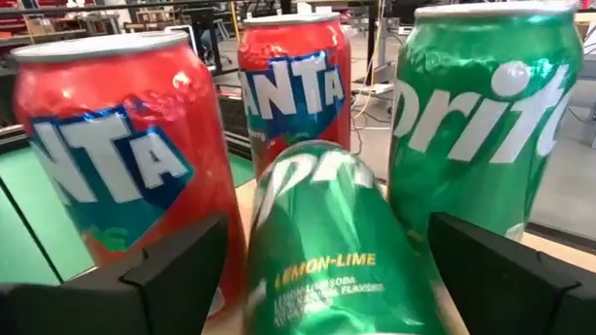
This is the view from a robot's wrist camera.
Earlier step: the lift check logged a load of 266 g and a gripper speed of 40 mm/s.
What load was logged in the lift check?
The logged load was 266 g.
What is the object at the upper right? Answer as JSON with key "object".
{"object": "green Sprite can"}
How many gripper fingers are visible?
Two gripper fingers.
In three-dimensional space, how far apart are the green Sprite can at x=328, y=242 and point x=503, y=320, in cm? Answer in JSON.
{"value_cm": 4}
What is the distance between the camera and point x=313, y=219, in cm? Answer in JSON.
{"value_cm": 9}
If you measured from the camera, would point x=449, y=49 or point x=503, y=320 be closer? Answer in JSON.
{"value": "point x=503, y=320"}
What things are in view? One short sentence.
There are two red Fanta cans and two green Sprite cans, with a cluttered indoor space behind them.
Which sits closer to the camera, point x=541, y=133 or the green Sprite can at x=328, y=242, in this frame? Answer in JSON.
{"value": "green Sprite can at x=328, y=242"}
